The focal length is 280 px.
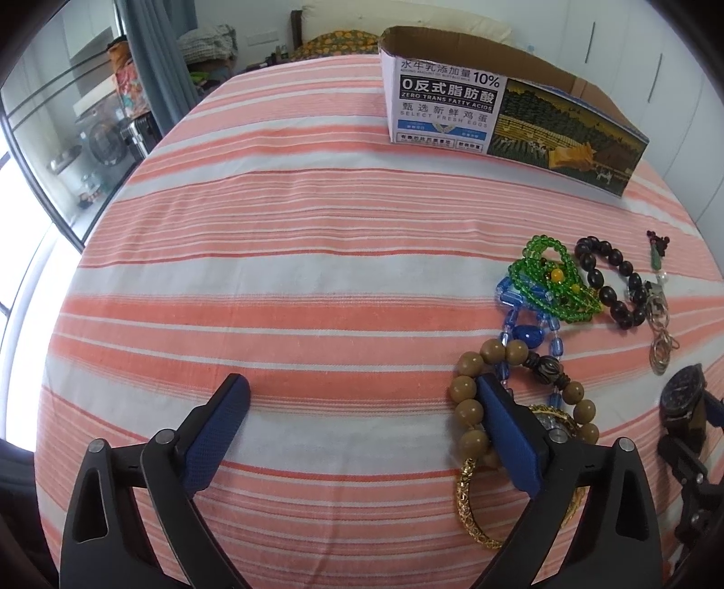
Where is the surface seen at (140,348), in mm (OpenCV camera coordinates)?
(-123, 27, 120)

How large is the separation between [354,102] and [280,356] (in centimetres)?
29.8

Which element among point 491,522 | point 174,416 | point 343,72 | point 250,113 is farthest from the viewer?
point 343,72

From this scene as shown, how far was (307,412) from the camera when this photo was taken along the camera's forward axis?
0.353 ft

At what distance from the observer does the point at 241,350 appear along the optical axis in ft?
0.398

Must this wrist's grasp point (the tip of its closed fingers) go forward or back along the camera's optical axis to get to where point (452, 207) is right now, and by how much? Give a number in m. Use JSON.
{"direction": "forward", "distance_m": 0.039}

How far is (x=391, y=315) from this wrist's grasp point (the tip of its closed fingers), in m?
0.032

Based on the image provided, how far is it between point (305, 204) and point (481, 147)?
0.162m

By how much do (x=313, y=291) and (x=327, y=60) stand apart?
58.9 centimetres

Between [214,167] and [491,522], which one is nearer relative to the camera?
[491,522]

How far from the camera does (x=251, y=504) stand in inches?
3.38

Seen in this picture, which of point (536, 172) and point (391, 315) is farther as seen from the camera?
point (536, 172)

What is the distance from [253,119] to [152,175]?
0.131 metres

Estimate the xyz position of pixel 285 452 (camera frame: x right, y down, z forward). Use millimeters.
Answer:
(-30, 62, 99)

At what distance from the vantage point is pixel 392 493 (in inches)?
3.54

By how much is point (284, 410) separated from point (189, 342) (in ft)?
0.206

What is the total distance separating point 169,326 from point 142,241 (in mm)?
93

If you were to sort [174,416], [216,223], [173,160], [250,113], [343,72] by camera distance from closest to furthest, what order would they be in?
[174,416] < [216,223] < [173,160] < [250,113] < [343,72]

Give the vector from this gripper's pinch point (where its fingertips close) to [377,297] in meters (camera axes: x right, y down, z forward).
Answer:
(0.009, -0.036, 0.005)

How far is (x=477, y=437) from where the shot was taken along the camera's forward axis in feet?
0.297

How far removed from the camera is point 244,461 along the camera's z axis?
0.314 ft

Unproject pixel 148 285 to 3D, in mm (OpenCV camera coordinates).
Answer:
(-135, -9, 142)

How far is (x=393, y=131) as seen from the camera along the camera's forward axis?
0.672 ft

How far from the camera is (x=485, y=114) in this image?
173mm

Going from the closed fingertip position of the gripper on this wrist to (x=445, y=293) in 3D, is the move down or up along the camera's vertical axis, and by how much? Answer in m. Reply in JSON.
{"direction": "up", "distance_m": 0.038}

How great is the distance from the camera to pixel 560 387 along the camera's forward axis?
0.101 metres
